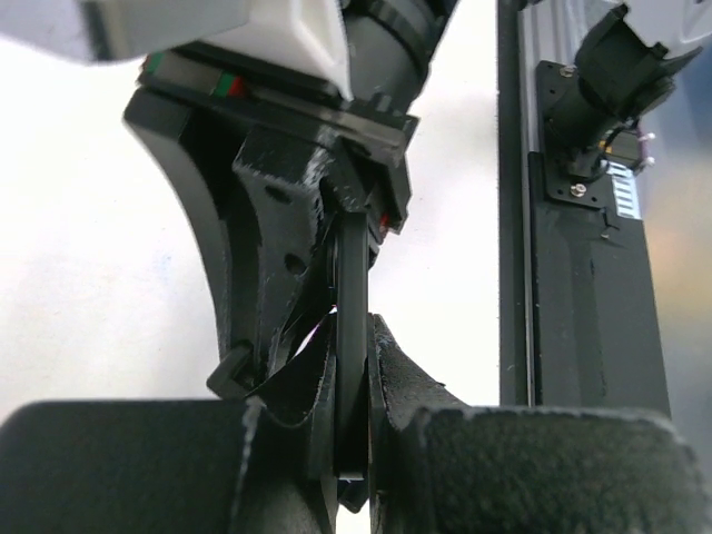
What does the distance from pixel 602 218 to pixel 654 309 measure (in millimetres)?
107

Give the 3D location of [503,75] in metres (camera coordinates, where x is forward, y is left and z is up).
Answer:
(0.524, -0.175, 0.240)

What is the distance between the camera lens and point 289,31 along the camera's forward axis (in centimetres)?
8.9

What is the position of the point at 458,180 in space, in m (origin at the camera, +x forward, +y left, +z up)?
(0.454, -0.104, 0.097)

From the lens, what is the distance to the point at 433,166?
0.454 m

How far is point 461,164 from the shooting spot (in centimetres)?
46.2

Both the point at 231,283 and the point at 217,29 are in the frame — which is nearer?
the point at 217,29

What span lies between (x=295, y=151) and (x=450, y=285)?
32.2 centimetres

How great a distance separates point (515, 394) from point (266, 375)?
281 millimetres

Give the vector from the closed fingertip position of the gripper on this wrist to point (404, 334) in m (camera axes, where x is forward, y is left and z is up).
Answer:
(0.234, -0.042, -0.036)

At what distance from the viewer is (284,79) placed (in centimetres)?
10.5

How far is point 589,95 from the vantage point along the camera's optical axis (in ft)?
1.400

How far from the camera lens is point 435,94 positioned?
490 mm

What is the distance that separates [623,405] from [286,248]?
1.284 ft

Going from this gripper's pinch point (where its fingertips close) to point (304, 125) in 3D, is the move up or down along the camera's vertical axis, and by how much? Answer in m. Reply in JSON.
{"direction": "up", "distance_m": 0.054}

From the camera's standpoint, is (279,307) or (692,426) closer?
(279,307)

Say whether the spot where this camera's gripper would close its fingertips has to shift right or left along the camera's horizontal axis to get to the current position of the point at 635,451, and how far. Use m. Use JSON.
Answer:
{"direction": "right", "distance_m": 0.022}

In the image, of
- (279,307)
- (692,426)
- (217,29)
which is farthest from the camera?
(692,426)

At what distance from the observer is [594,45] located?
15.39 inches

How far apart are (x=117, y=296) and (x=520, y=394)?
0.350m

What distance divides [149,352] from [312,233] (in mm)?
272

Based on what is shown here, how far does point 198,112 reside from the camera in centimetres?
11.2

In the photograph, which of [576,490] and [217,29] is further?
[217,29]

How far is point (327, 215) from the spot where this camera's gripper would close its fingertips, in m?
0.041

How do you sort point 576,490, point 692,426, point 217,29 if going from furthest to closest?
point 692,426 → point 217,29 → point 576,490

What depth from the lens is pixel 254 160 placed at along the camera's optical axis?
0.106m

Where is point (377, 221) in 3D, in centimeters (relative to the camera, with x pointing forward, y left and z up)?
(16.2, -0.7, 1.9)
